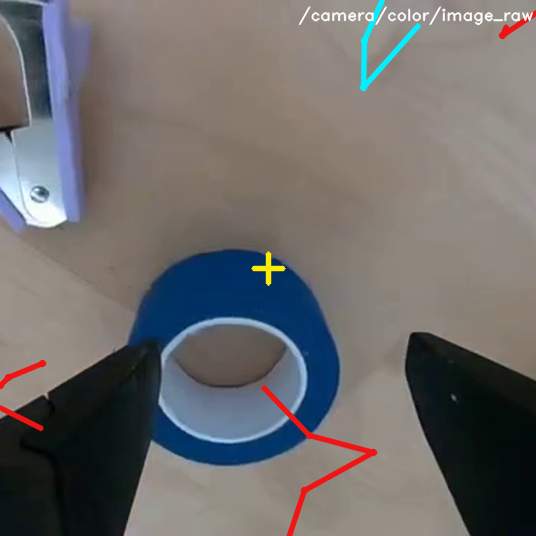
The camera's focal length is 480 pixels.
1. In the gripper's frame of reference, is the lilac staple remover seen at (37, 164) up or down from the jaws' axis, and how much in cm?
Around 3.9 centimeters up, I think.
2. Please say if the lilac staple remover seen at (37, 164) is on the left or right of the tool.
The lilac staple remover seen at (37, 164)? left.
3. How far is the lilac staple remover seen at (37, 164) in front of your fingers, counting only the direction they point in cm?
2.4 centimeters from the fingertips.
